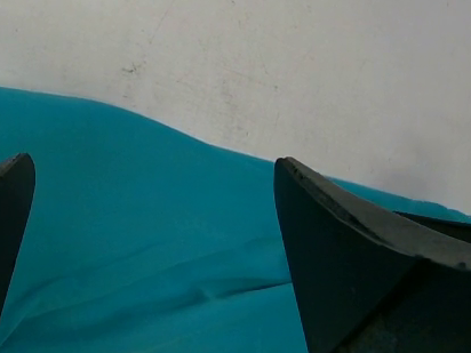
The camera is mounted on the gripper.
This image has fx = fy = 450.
Looking down the gripper's axis, how far ahead of the tips is the cloth @ (151, 267) (cm)?
1.8 centimetres
How much do the fingers need to go left or right to get in line with the cloth @ (151, 267) (cm)?
0.7 centimetres left
